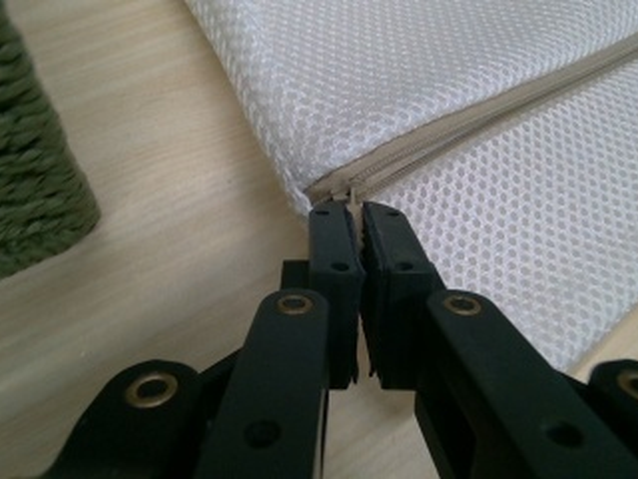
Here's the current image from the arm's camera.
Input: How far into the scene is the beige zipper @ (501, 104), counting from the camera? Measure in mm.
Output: ~167 mm
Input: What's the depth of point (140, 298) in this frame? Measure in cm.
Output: ~12.6 cm
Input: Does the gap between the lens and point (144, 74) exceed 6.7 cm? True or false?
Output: True
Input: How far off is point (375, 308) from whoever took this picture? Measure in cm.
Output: ~8.6 cm
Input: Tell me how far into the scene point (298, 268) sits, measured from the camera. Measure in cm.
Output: ~9.4 cm
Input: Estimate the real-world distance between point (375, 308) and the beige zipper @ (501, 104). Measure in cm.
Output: ~12.0 cm
